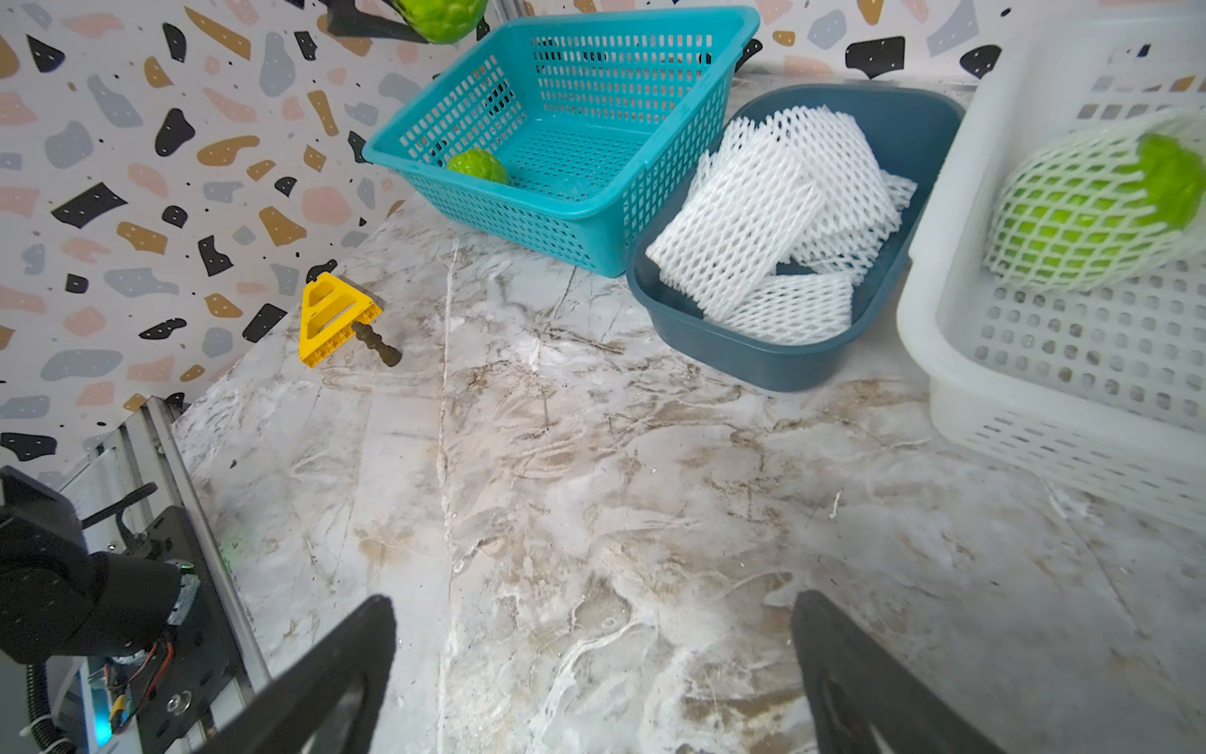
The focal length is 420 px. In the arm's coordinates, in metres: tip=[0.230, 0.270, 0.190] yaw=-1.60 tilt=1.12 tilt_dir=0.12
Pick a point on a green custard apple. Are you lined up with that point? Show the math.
Green custard apple: at (1082, 237)
Going straight down, the gripper lands at: (690, 670)
Offset right in the image ≈ 0.235 m
Offset up in the image ≈ 0.174 m
Image right, in the arm's axes = (cos(yaw), sin(yaw)) = (cos(-1.60), sin(-1.60)) = (-0.029, -1.000)
Image up, in the arm's axes = (-sin(yaw), cos(yaw)) = (1.000, -0.029)
Move = offset right * image right + offset up * image up = 0.235 * (-0.029, -1.000) + 0.174 * (1.000, -0.029) = (0.167, -0.240) m
New position = tip + move = (0.230, 0.270) + (0.167, -0.240) = (0.397, 0.030) m
Distance to move = sqrt(0.167^2 + (-0.240)^2) = 0.292 m
Lined up (within 0.02 m)? 0.292 >= 0.02, so no
